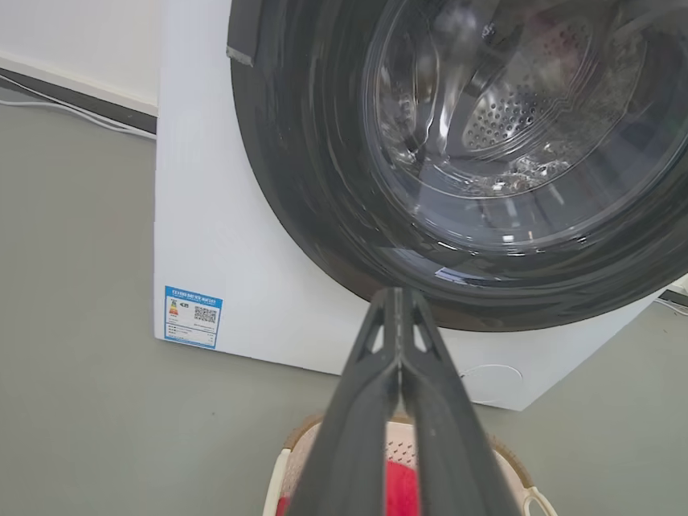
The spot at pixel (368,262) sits 380 mm from the camera.
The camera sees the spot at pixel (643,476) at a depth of 621 mm.
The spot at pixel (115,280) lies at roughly 609 mm from the camera.
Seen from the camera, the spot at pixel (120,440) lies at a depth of 478 mm.
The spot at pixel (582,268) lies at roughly 375 mm from the camera.
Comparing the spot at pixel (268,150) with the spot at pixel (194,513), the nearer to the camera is the spot at pixel (268,150).
